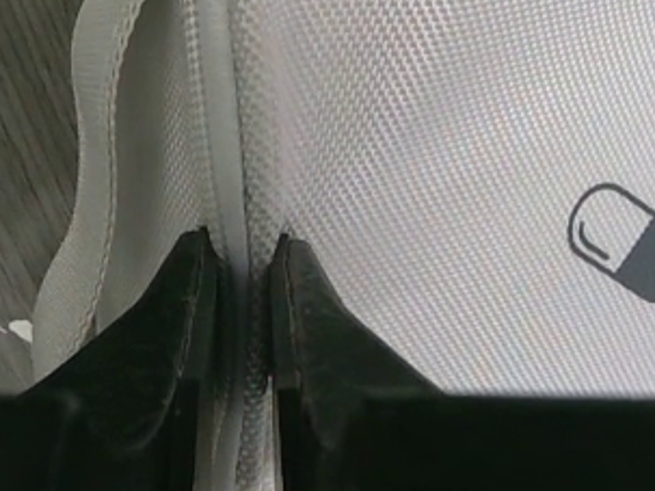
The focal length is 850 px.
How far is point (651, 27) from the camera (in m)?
0.158
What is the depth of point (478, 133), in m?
0.151
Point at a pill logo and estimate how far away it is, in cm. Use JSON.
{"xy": [621, 236], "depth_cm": 17.5}
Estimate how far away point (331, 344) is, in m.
0.093
